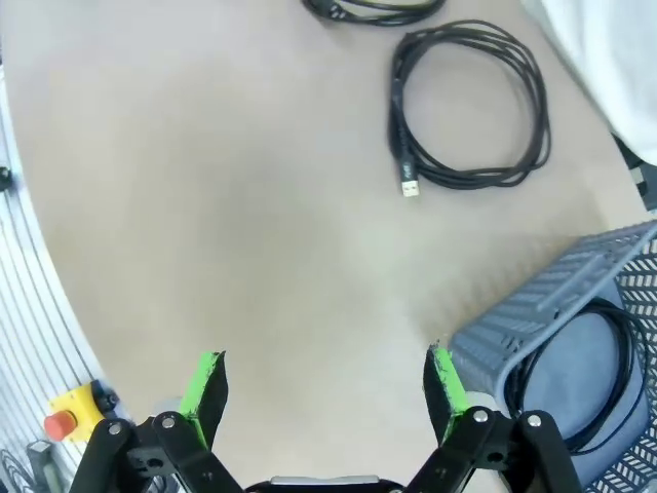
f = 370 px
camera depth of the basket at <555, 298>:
0.229 metres
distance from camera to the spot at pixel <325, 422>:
0.311 metres
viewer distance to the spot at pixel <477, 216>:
0.316 metres
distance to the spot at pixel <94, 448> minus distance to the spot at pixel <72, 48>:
-0.243 metres
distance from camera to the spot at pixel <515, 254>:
0.315 metres
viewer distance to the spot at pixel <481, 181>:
0.302 metres
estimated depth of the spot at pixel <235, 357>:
0.312 metres
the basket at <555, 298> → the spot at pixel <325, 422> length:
0.219 metres
